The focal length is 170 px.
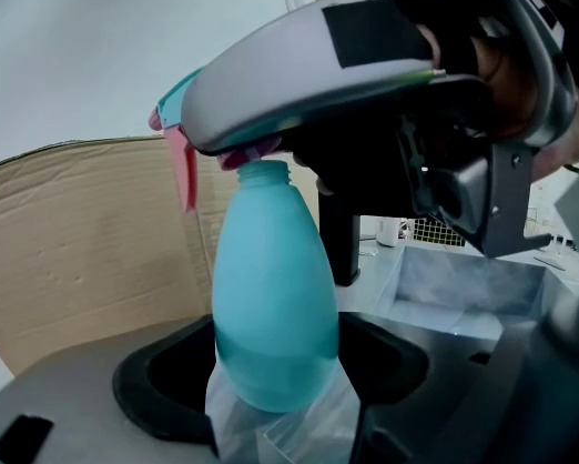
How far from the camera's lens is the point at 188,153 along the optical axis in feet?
0.267

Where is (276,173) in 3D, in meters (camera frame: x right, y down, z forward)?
(-0.005, -0.024, 0.066)

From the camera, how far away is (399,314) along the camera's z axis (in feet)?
1.068

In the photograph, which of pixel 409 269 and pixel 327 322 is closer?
pixel 327 322

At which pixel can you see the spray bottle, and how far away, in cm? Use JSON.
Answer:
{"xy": [274, 316], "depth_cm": 5.8}

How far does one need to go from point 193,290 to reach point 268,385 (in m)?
0.155

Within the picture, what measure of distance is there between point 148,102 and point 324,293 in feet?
0.816

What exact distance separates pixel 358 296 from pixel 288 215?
192mm

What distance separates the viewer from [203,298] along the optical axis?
0.183m

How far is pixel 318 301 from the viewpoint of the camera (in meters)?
0.064

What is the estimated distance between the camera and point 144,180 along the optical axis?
0.424ft

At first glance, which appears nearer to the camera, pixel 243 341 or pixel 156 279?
pixel 243 341

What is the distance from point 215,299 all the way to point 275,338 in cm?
3.1

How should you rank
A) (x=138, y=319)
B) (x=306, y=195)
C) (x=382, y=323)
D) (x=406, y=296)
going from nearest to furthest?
(x=382, y=323) < (x=138, y=319) < (x=306, y=195) < (x=406, y=296)

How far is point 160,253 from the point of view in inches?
5.76

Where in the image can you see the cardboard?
[65,249]

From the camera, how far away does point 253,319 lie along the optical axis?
0.194 ft

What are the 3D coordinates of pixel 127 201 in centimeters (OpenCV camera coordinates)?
(-15.6, -3.0, 11.9)

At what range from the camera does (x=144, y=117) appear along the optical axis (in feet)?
0.406
